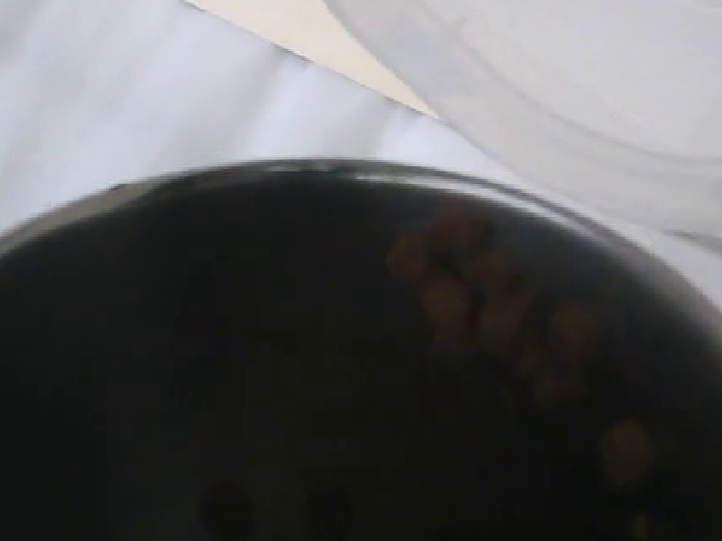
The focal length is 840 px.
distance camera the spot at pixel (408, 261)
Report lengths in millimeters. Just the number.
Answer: 116
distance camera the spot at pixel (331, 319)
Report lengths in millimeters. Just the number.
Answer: 120
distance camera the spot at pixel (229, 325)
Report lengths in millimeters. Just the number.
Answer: 120
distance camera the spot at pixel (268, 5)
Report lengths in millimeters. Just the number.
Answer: 575
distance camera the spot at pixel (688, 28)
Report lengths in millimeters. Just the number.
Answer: 139
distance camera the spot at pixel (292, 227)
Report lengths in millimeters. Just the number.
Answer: 116
